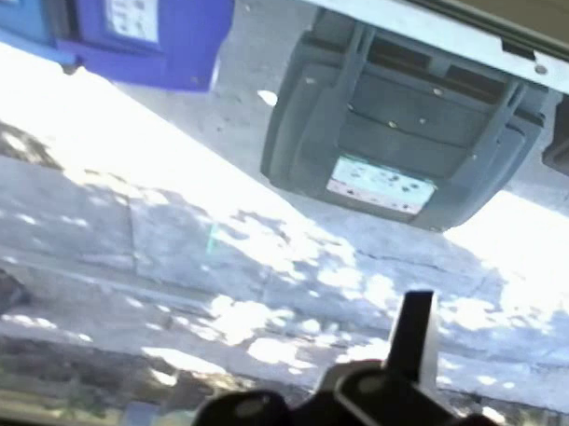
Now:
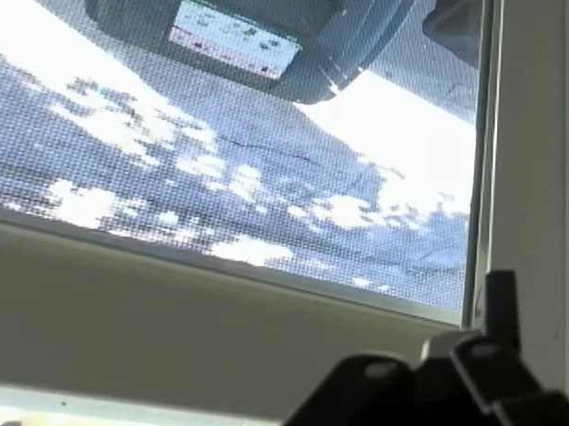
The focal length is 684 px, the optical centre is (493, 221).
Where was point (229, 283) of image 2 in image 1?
out of view
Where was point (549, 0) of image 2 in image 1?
out of view
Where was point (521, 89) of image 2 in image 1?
out of view
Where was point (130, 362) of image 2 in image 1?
out of view
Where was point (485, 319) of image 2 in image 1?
on the gripper
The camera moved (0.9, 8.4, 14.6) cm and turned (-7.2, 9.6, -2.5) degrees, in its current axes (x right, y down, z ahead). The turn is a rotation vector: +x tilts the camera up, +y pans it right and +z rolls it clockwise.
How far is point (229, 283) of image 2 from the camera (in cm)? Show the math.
Same point in image 1: out of view, so can't triangulate
Depth ≈ 21.5 cm
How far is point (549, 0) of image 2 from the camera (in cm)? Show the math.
Same point in image 1: out of view, so can't triangulate
Depth ≈ 34.0 cm
